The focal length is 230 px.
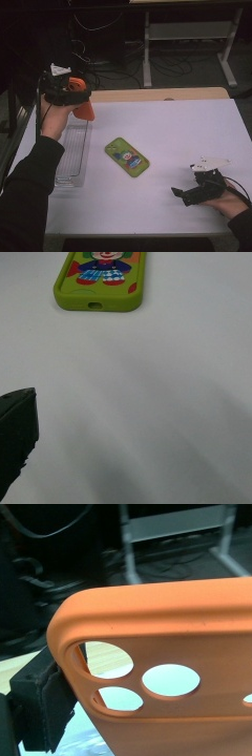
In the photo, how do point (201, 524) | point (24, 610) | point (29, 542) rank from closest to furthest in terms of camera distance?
1. point (24, 610)
2. point (29, 542)
3. point (201, 524)

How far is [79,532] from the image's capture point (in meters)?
1.283

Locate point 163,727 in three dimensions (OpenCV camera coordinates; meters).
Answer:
(0.013, 0.035, 0.081)

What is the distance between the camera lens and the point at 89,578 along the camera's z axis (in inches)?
60.63

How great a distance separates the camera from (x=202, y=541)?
80.58 inches

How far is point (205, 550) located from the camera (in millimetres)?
1929

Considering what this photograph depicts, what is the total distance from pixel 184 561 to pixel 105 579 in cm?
72.3

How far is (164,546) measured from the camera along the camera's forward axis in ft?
6.697

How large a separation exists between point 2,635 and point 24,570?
0.401 metres

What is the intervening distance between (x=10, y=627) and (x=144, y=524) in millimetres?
1023

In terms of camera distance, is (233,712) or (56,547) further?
(56,547)

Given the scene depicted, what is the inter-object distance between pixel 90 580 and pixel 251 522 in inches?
71.41

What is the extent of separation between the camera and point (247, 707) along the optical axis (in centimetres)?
6.9

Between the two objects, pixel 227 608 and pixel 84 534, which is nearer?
pixel 227 608

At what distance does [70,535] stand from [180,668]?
1192mm

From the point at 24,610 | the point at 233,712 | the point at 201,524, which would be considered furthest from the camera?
the point at 201,524

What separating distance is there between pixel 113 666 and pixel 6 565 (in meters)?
0.930

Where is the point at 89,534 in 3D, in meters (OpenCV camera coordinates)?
(-0.193, -0.517, 1.288)

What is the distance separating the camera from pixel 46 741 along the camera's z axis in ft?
0.242

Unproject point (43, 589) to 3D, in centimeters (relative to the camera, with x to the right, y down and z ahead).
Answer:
(-47.6, -23.9, 142.6)

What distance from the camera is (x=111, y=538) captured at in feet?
5.959

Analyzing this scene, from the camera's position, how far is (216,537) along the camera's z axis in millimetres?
2067

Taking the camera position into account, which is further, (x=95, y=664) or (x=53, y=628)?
(x=95, y=664)
